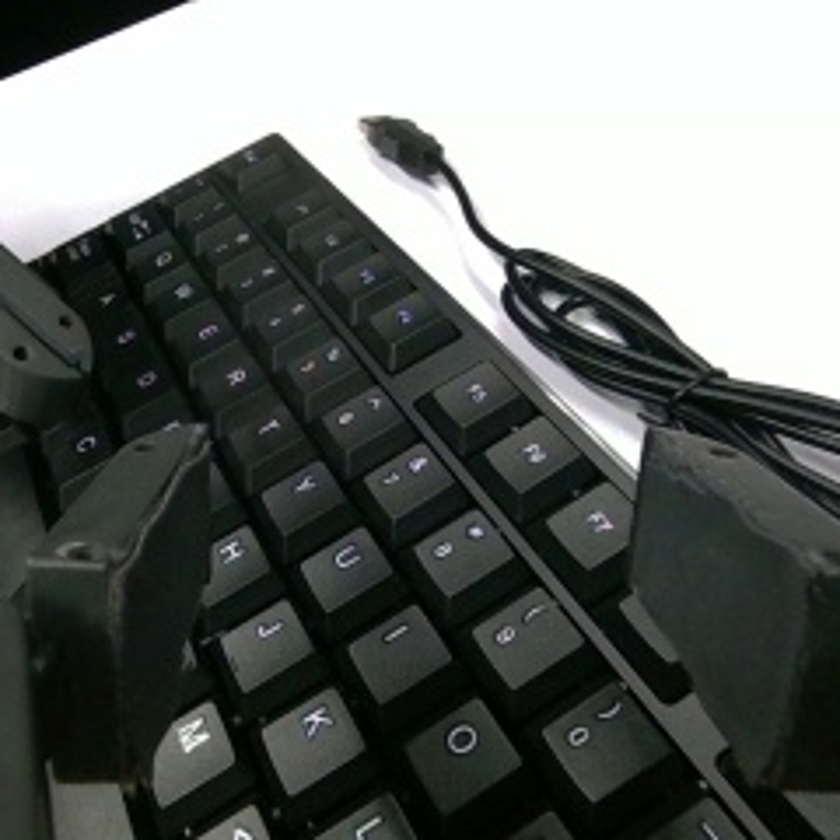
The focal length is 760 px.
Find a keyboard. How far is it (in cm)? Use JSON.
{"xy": [435, 691], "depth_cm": 12.3}
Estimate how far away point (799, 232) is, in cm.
19.5
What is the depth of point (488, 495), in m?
0.15
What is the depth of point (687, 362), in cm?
16.5
